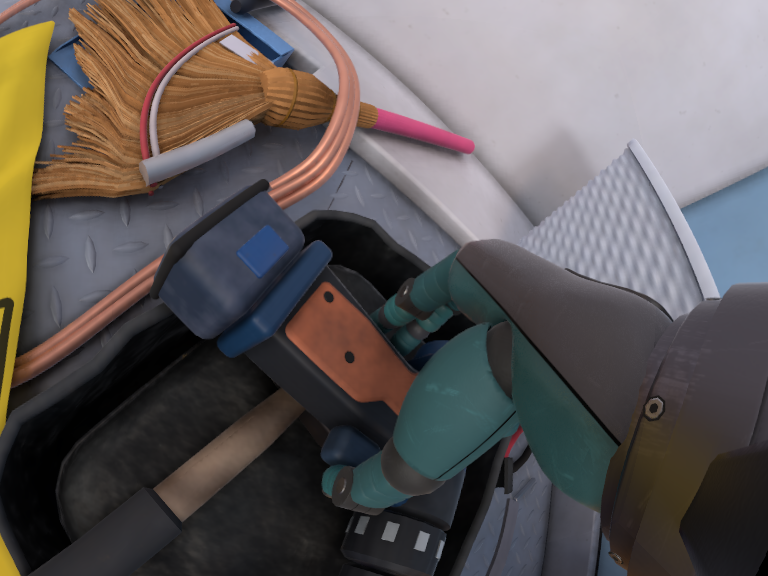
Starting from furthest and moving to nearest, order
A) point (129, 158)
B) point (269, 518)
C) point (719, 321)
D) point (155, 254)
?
point (155, 254) > point (129, 158) > point (269, 518) > point (719, 321)

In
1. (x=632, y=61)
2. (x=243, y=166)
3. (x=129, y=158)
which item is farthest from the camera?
(x=632, y=61)

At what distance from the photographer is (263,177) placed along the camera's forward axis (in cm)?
29.1

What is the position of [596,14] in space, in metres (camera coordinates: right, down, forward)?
(0.308, -0.396, 0.324)

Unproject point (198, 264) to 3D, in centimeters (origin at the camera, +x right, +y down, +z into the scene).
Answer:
(-6.4, -0.8, 10.8)

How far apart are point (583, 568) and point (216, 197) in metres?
0.645

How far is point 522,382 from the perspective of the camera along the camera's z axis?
6.7 centimetres

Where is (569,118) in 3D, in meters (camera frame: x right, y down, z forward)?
(0.310, -0.284, 0.475)

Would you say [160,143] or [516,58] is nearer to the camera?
[160,143]

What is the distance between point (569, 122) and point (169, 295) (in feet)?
1.989

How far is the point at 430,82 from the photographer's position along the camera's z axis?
0.490 meters

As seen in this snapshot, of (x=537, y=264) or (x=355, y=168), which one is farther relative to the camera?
(x=355, y=168)

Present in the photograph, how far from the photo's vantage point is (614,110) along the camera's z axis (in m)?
0.434

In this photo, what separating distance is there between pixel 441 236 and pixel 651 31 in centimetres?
47.8

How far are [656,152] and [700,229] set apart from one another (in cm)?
18.0

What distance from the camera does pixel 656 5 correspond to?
0.270 meters

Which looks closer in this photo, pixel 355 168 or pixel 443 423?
pixel 443 423

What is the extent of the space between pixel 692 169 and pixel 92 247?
0.858m

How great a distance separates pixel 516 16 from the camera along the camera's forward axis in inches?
14.50

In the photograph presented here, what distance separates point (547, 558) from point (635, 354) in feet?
1.837

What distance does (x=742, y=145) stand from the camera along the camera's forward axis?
363 mm

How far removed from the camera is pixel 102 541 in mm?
71

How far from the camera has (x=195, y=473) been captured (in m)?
0.112
